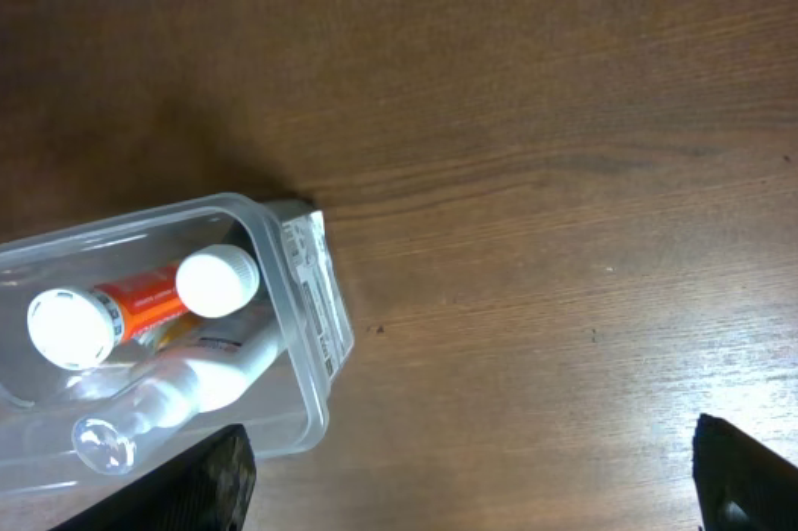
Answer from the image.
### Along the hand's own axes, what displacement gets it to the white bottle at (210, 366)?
You'd move 12.0 cm left, 7.1 cm down and 12.6 cm forward.

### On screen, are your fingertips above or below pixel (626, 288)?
The fingertips appear below pixel (626, 288) in the image.

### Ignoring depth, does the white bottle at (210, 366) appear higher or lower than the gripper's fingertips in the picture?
In the picture, the white bottle at (210, 366) appears higher than the gripper's fingertips.

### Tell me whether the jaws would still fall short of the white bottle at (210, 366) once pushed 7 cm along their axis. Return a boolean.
true

